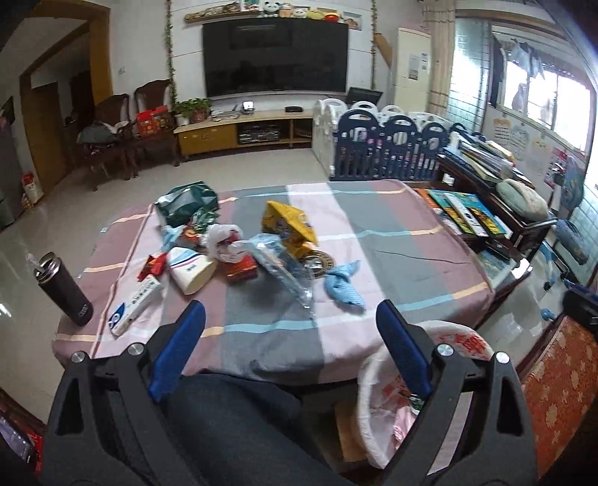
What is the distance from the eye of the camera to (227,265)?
16.35 inches

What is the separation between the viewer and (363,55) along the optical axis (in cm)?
203.8

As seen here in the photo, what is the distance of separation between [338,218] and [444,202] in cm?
36.2

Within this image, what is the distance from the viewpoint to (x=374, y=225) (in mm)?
544

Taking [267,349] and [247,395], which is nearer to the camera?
[247,395]

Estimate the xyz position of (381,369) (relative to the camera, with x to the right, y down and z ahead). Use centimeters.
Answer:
(14.0, 19.6, 28.9)

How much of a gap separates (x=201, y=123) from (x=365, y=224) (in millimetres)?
2216

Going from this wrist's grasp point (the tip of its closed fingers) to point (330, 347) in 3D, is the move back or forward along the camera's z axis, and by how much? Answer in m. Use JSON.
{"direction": "forward", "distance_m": 0.184}

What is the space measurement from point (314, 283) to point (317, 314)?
0.07 m

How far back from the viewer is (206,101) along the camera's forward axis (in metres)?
2.00

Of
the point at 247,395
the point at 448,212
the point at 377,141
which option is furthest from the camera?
the point at 377,141

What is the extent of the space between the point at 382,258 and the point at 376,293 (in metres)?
0.10

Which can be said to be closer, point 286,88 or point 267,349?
point 267,349

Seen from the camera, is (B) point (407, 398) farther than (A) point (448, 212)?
No

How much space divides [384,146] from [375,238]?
1.43 metres

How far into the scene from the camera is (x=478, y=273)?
40.0cm

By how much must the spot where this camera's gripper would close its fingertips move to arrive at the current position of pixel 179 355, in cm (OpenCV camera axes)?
(-4.6, 1.3, -5.1)

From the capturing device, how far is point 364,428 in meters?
0.21

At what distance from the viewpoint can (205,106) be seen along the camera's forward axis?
201.8 centimetres

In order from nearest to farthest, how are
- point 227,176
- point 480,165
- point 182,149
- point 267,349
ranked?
point 267,349 < point 480,165 < point 227,176 < point 182,149

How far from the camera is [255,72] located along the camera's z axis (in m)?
2.05

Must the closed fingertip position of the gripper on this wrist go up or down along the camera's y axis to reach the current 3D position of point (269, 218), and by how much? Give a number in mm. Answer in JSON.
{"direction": "up", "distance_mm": 71}

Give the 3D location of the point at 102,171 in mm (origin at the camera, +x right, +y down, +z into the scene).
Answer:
(-2478, -909, 2189)

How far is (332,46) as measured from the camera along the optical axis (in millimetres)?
1918

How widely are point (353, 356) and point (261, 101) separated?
2706 mm

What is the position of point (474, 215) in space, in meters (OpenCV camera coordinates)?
(0.559, -0.075, 0.525)

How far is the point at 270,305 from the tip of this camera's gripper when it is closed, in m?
0.26
